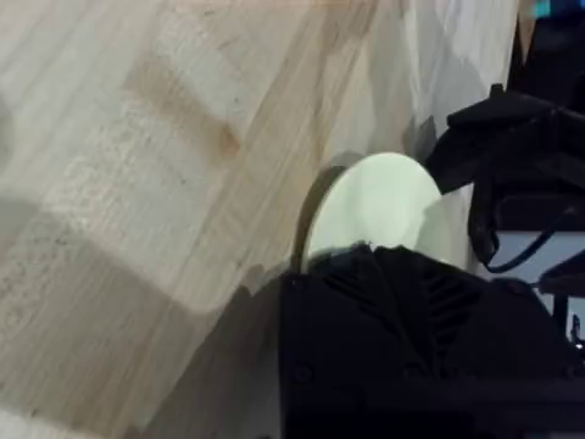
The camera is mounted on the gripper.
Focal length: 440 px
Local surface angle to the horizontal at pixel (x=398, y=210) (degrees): 14
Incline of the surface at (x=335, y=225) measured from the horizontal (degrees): 68
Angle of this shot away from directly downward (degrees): 56
